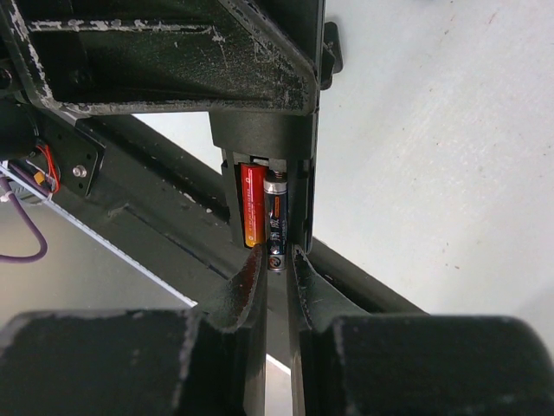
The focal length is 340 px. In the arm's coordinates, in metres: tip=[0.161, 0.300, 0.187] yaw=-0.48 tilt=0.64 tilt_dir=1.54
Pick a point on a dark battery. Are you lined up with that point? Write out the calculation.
Dark battery: at (275, 188)
Where the gripper would land if lowered straight down: (338, 170)
Gap right in the picture ≈ 0.003 m
Gap up in the picture ≈ 0.031 m (as if seen from straight overhead; perspective puts the point's pixel below the landing spot)
Picture right, in the arm's axes = (cos(yaw), sin(yaw)) = (cos(-0.48), sin(-0.48)) = (0.887, -0.462)
Picture up, in the arm's axes = (-sin(yaw), cos(yaw)) = (0.462, 0.887)
Move = gap right × picture right + gap up × picture up = 0.003 × (0.887, -0.462) + 0.031 × (0.462, 0.887) = (0.017, 0.026) m
Target = tip + move = (0.161, 0.300) + (0.017, 0.026) = (0.178, 0.326) m
Distance to move = √(0.017² + 0.026²) = 0.031 m
Lined up (within 0.02 m)? 0.031 ≥ 0.02, so no
